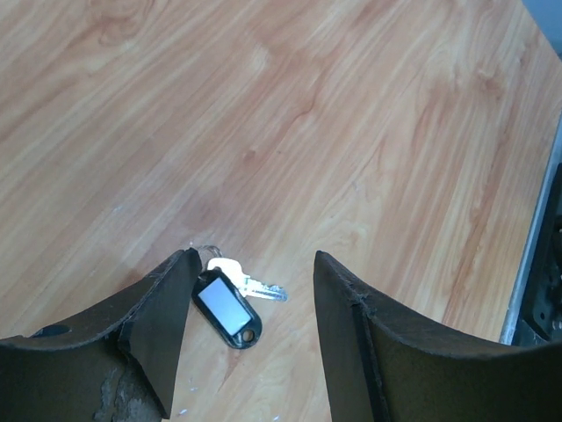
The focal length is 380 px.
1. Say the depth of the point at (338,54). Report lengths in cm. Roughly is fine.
Roughly 28cm from the viewpoint.
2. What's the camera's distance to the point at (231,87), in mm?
Close to 227mm.
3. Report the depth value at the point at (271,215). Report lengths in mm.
Around 227mm.
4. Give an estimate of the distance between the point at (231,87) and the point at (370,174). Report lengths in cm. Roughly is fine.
I'd say 12cm.
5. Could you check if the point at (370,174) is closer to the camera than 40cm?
yes
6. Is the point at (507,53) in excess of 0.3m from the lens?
yes
